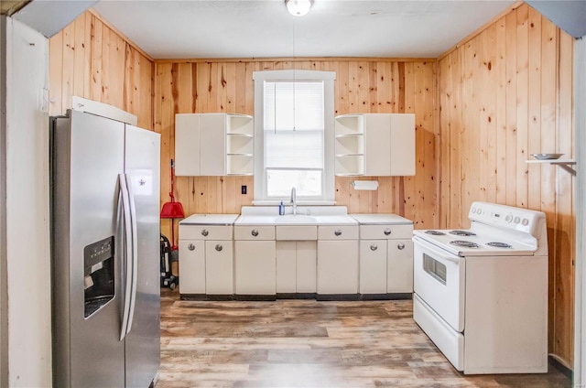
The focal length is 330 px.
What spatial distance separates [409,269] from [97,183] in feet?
10.1

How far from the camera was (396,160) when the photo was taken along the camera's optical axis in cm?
372

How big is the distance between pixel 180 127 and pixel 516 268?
11.1ft

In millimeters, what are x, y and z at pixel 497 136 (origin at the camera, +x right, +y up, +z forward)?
(1796, 502, 2873)

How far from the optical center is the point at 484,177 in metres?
3.05

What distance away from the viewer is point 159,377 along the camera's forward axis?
2.19 metres

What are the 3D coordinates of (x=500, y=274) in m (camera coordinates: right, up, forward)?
(1.40, -0.54, 2.21)

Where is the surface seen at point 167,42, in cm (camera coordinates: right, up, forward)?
(-132, 159, 342)

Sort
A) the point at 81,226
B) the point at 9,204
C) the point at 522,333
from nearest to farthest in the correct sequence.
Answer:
1. the point at 9,204
2. the point at 81,226
3. the point at 522,333

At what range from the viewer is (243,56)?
3838 mm

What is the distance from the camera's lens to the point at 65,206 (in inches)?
49.9

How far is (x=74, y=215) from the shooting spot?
1287 mm

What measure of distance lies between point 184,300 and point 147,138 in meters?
2.18

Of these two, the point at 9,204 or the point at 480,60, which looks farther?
the point at 480,60

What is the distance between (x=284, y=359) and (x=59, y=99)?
250cm

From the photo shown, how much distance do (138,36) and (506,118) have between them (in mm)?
3500

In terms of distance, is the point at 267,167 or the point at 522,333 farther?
the point at 267,167

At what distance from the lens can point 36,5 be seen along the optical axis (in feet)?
3.48

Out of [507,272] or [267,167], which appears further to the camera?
[267,167]

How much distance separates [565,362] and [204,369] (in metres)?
2.44

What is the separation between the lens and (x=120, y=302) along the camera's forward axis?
1.60m

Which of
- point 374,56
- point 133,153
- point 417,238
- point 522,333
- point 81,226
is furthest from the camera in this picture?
point 374,56

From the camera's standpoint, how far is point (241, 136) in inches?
154
